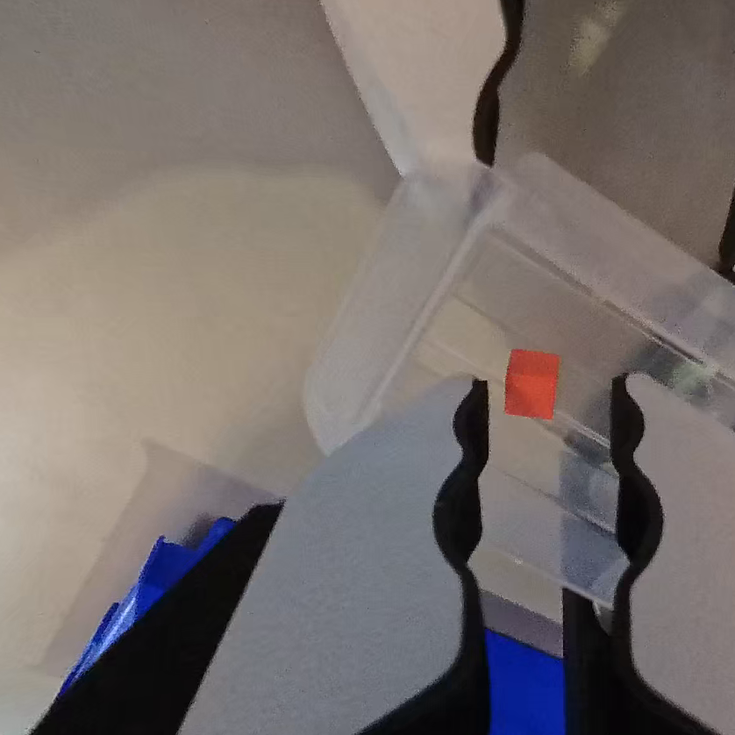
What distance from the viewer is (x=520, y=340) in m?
0.140

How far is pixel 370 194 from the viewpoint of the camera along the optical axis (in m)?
0.245

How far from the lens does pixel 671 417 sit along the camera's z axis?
10.3 cm

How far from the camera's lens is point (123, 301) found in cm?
29.1

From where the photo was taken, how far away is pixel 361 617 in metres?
0.078

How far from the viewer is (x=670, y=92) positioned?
0.203 meters
